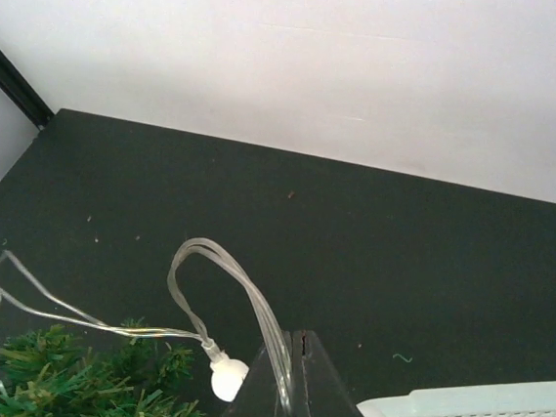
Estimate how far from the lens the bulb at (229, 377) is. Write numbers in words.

thirty-one centimetres

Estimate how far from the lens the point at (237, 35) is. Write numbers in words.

forty-one centimetres

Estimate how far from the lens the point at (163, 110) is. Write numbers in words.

fifty-seven centimetres

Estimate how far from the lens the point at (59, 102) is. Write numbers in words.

sixty-six centimetres

